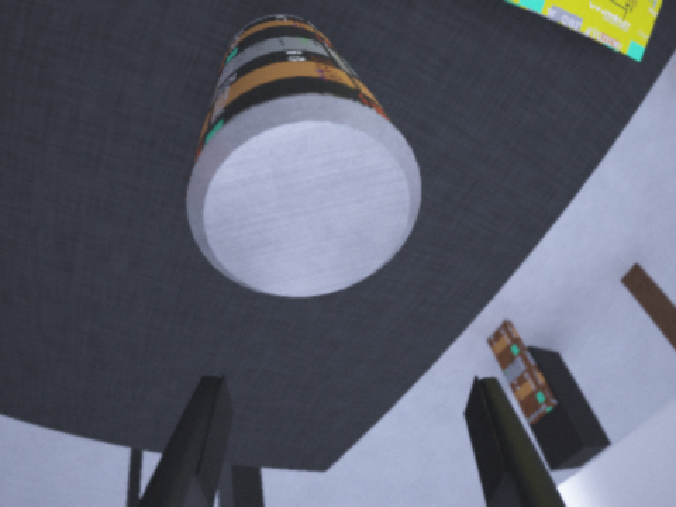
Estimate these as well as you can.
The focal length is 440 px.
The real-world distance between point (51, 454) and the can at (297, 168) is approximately 276.6 centimeters.
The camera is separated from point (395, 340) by 33.9 centimeters.
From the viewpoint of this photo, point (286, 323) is 30.6 centimeters away.
